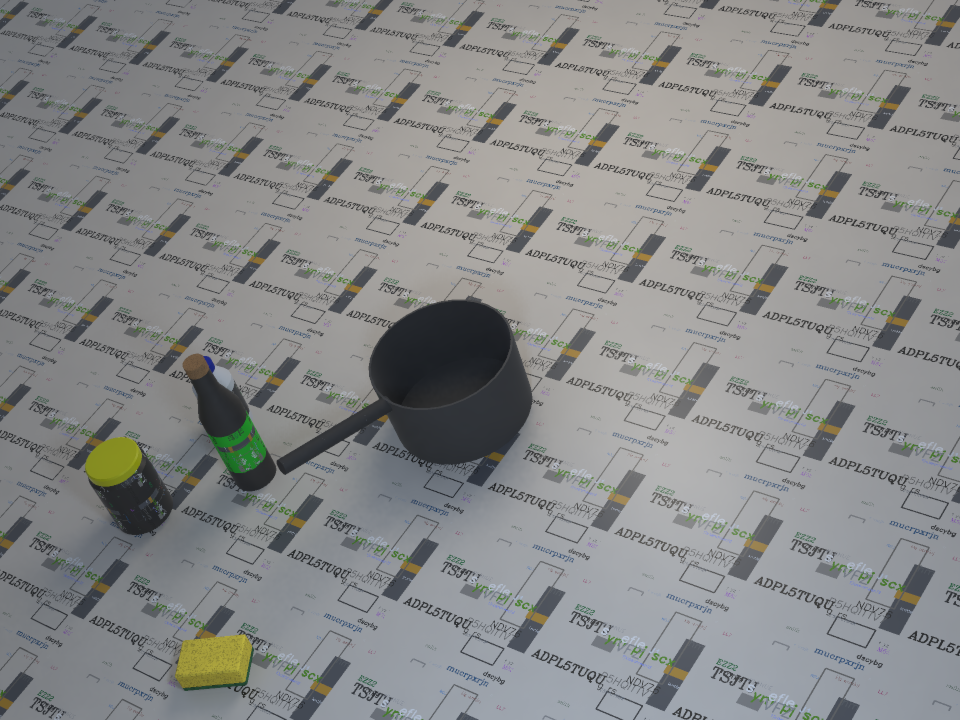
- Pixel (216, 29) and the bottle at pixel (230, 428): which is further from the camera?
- Pixel (216, 29)
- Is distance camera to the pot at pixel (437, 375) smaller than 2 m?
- No
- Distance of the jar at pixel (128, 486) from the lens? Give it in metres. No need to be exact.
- ~2.4 m
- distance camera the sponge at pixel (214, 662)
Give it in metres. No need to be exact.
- ~2.3 m
